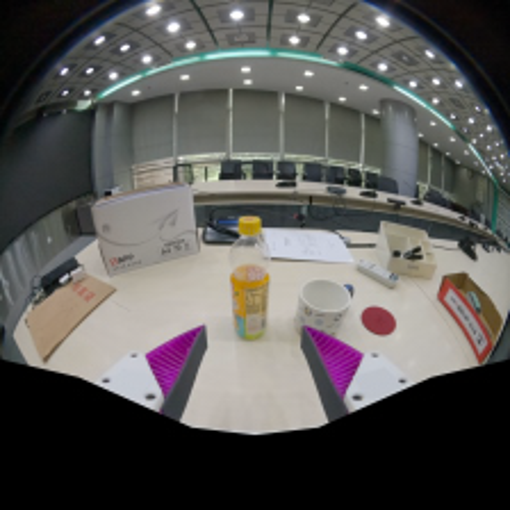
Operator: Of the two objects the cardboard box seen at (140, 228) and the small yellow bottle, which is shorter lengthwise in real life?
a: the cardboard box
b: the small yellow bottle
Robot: b: the small yellow bottle
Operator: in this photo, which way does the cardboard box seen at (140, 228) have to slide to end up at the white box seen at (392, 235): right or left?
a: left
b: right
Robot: b: right
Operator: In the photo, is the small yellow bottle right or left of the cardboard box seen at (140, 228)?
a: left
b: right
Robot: b: right
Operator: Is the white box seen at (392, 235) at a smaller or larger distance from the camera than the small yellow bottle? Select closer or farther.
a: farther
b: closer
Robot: a: farther
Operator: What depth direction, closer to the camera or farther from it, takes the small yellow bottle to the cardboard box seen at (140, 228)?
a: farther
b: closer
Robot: a: farther
